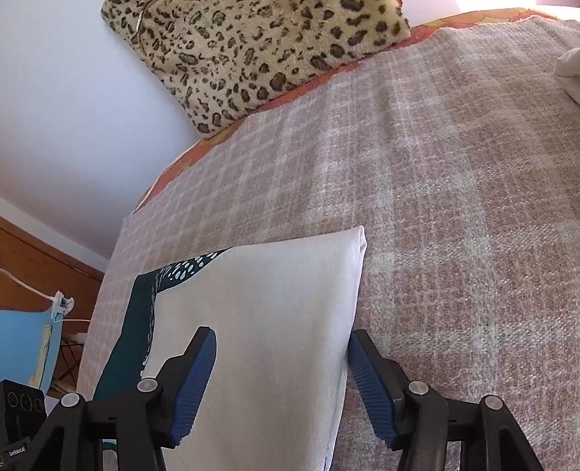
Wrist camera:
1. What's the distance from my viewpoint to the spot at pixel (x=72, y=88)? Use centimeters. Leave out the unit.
43.0
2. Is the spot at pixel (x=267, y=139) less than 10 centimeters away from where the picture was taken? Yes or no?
no
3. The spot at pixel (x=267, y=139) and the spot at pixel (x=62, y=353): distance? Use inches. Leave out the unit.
41.1
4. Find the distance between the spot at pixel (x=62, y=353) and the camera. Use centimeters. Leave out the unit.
68.8
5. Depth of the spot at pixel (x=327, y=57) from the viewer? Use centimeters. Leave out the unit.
27.1
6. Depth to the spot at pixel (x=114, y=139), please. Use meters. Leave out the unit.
0.591
